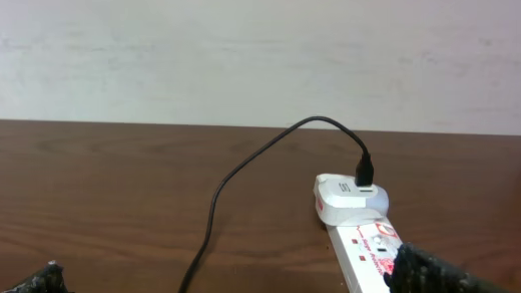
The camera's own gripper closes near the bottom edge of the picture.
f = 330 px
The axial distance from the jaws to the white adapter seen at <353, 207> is 8 inches.
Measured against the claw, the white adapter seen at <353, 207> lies right.
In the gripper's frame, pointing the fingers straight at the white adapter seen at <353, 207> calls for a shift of 5 inches to the right and 4 inches down.
